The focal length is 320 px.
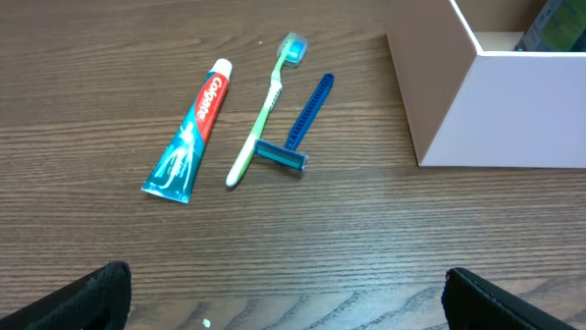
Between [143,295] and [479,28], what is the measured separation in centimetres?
40.4

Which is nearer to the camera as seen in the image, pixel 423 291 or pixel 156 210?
pixel 423 291

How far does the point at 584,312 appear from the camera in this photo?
186 millimetres

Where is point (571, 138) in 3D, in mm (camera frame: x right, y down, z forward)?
(190, -18, 216)

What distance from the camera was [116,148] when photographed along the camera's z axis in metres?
0.264

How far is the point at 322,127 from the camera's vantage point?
0.274 metres

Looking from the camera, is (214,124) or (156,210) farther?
(214,124)

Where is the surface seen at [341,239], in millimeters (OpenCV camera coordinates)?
(32, 50, 215)

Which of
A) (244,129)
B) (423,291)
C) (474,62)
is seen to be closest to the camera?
(474,62)

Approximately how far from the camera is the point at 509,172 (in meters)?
0.245

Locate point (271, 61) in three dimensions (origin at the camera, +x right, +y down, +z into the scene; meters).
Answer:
(-0.022, -0.107, 0.329)

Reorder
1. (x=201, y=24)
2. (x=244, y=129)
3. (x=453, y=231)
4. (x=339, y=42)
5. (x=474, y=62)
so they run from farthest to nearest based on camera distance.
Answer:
1. (x=201, y=24)
2. (x=339, y=42)
3. (x=244, y=129)
4. (x=453, y=231)
5. (x=474, y=62)

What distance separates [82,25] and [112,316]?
41.2cm

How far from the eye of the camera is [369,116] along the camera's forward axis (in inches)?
11.07

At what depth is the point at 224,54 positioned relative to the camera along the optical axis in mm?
338

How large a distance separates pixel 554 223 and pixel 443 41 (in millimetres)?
147

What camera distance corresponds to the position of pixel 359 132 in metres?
0.271

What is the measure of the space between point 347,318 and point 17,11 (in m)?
0.519

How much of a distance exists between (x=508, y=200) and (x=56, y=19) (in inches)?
20.27

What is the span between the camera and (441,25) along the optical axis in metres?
0.209

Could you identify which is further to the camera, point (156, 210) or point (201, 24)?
point (201, 24)

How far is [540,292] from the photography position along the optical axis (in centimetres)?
19.3

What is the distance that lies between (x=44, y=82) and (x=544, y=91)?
41.9cm
